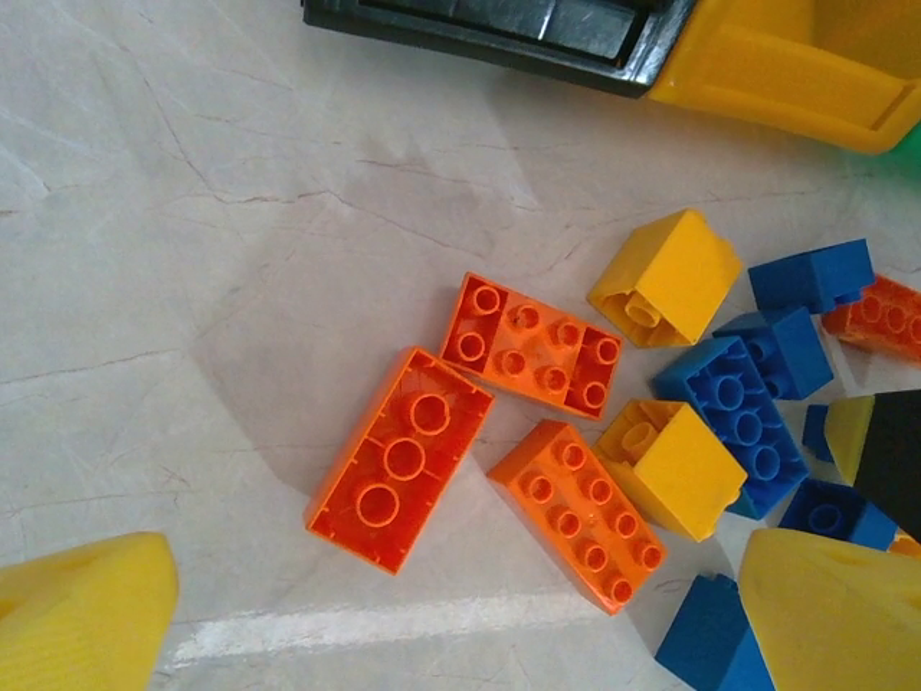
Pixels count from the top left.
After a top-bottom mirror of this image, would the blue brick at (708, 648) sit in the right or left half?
right

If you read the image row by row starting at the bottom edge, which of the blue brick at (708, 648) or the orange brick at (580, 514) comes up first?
the blue brick

